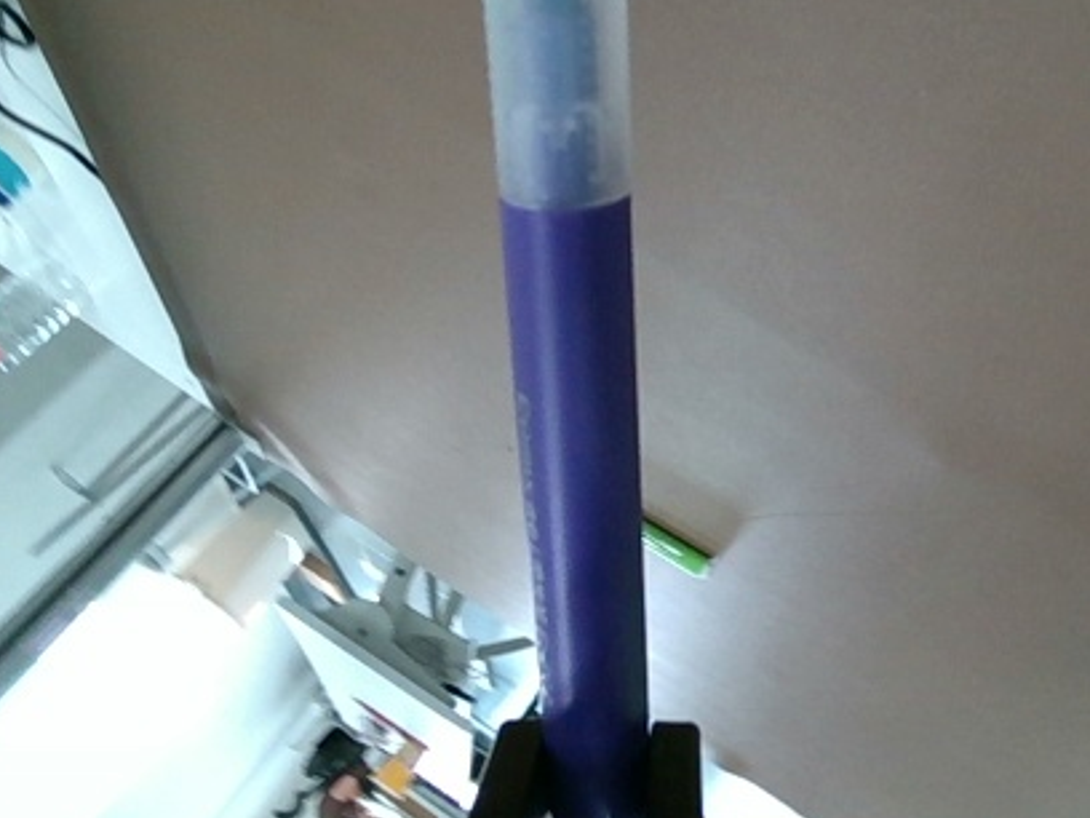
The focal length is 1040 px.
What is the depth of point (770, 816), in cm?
117.6
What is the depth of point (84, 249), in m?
1.003
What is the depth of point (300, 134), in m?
0.586
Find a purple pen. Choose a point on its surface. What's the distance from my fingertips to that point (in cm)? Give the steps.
Where the fingertips would meet: at (595, 780), depth ≈ 16.4 cm
Purple pen: at (573, 434), depth ≈ 13.0 cm
Forward = object depth - fingertip depth = 13.0 - 16.4 = -3.4 cm
Right of the fingertips ≈ -0.1 cm
Down from the fingertips ≈ -5.7 cm
Total distance = √(forward² + right² + down²) = √((-3.4)² + (-0.1)² + (-5.7)²) = 6.6 cm
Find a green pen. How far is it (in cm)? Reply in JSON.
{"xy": [679, 546], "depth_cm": 71.4}
